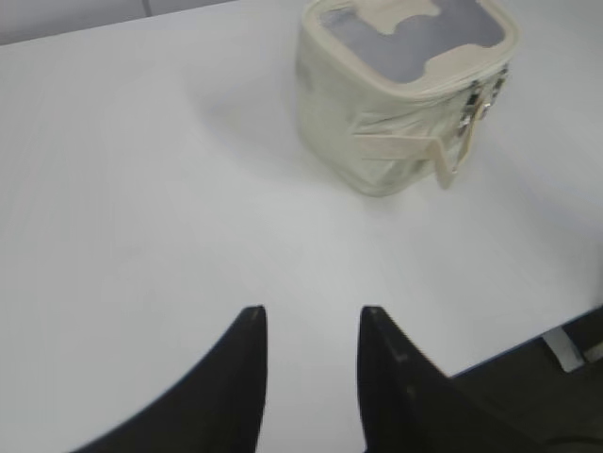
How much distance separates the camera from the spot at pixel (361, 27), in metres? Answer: About 0.398 m.
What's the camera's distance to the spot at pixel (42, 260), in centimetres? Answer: Roughly 40.9 cm.
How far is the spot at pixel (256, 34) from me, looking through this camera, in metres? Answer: The depth is 0.590 m.
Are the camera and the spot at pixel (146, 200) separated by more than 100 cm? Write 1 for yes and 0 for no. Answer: 0
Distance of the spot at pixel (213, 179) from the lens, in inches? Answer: Roughly 18.3 in from the viewpoint.
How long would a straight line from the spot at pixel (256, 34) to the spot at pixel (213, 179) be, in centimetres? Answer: Straight line: 23.2 cm.
